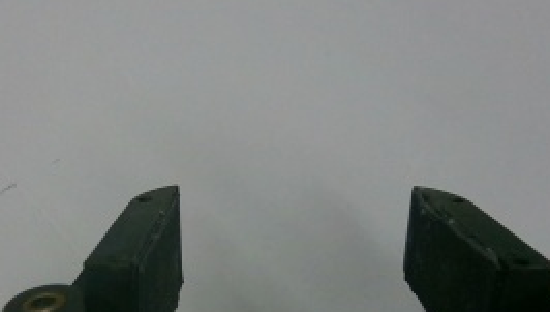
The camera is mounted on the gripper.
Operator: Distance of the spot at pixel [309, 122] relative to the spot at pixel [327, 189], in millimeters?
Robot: 32 millimeters
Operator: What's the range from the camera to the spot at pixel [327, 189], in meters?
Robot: 0.173 meters
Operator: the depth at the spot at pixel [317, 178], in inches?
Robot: 6.9 inches
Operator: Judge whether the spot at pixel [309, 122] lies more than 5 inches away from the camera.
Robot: Yes
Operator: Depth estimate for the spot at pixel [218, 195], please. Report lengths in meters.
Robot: 0.165 meters
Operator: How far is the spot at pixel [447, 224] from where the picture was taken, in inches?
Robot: 3.3 inches
